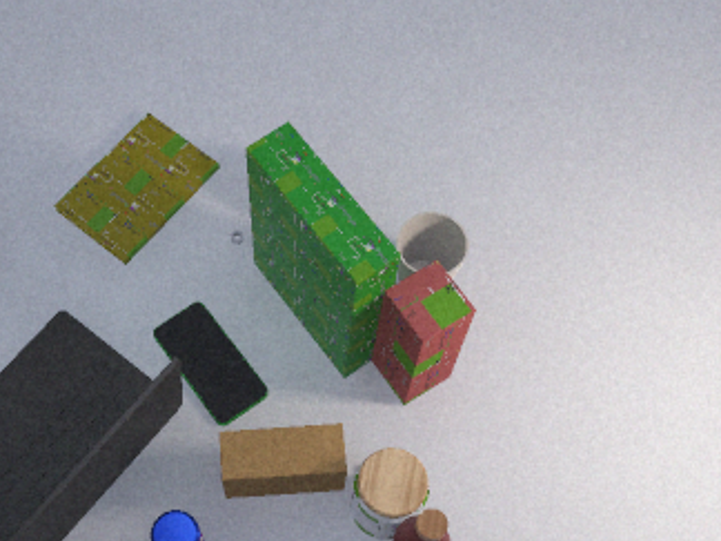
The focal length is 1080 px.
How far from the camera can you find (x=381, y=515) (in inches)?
46.26

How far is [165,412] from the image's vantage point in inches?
49.82

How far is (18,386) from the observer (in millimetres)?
1314

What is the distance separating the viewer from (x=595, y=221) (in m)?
1.473

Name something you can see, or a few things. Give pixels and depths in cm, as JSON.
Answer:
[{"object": "jar", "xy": [388, 490], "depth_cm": 117.8}, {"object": "book", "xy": [136, 188], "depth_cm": 144.6}]

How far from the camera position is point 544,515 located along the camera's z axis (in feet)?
4.254

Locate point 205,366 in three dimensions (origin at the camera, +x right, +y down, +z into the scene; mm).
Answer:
(-194, 120, 1344)

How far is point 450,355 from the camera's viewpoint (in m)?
1.274

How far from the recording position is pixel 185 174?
1.458 m

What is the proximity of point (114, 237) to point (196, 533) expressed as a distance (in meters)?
0.455

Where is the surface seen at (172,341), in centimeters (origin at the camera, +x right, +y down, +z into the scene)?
(-23.9, 9.0, 135.6)

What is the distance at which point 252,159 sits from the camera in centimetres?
116.7
